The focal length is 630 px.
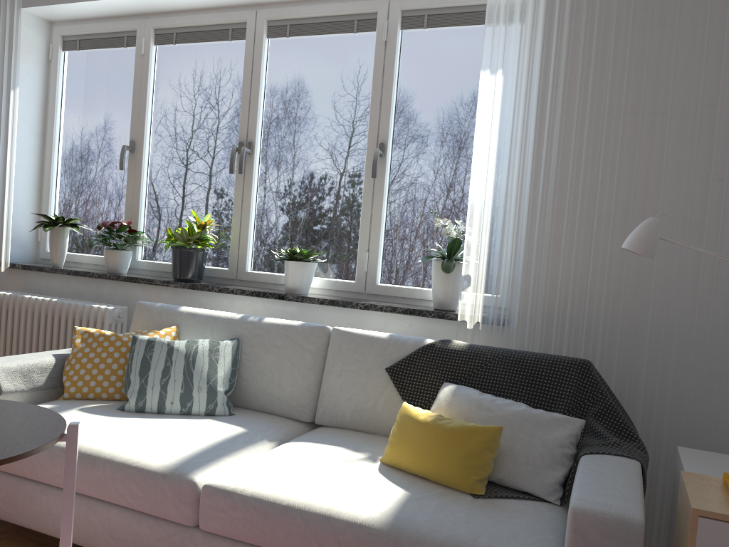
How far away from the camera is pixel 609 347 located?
244cm

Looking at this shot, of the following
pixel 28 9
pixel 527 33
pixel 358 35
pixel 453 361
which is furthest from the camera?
pixel 28 9

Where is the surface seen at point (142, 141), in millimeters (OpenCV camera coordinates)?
(-1298, -835, 3682)

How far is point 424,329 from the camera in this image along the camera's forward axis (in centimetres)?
281

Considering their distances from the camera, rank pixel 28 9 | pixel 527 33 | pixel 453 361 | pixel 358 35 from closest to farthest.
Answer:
pixel 453 361
pixel 527 33
pixel 358 35
pixel 28 9

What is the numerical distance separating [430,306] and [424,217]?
43cm

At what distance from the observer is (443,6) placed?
3002 millimetres

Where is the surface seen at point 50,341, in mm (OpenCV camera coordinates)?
(-1686, 306, 3393)

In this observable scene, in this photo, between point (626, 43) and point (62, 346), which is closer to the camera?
point (626, 43)

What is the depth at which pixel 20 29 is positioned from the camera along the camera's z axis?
366 centimetres

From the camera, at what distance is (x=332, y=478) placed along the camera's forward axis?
194cm

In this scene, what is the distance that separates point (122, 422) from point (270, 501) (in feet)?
2.66

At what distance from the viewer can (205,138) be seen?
3.56 m

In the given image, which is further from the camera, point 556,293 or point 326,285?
point 326,285

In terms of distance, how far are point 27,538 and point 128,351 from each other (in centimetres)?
78

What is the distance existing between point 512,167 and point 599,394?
0.96 m

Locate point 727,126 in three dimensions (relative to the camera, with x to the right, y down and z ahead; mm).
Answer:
(1310, -571, 2280)

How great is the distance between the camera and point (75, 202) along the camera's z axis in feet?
12.9

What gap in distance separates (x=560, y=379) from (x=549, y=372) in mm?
44

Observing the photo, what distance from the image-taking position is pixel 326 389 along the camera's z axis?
256 centimetres

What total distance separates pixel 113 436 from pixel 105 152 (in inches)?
88.2

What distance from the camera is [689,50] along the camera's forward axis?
2324 millimetres

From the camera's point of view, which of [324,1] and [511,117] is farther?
[324,1]
